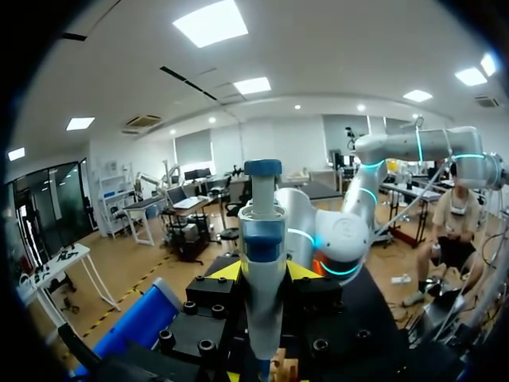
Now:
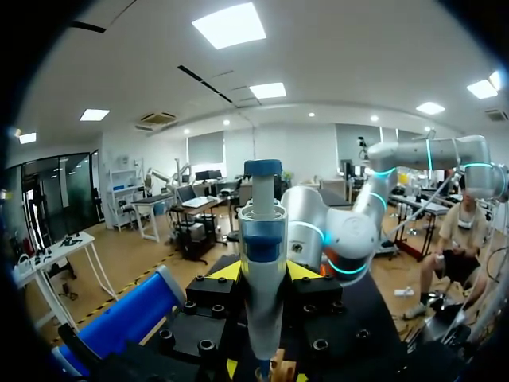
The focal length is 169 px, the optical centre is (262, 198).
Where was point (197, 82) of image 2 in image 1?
[181, 82]
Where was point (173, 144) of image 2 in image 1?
[161, 146]
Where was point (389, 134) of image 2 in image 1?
[377, 123]
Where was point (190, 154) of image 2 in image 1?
[178, 155]
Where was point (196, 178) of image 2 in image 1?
[186, 178]
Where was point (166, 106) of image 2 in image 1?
[151, 108]
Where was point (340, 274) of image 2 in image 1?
[335, 275]
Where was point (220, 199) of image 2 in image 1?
[211, 198]
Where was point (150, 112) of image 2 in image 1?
[135, 116]
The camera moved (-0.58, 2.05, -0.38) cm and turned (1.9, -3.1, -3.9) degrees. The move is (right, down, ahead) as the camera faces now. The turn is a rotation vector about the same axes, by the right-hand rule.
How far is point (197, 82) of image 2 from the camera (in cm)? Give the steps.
Match in image 1: (181, 82)
Lens distortion: too large to triangulate
Depth by eye ≈ 206.4 cm
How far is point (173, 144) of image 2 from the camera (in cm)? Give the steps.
Match in image 1: (161, 146)
Lens distortion: too large to triangulate
Depth by eye ≈ 532.0 cm
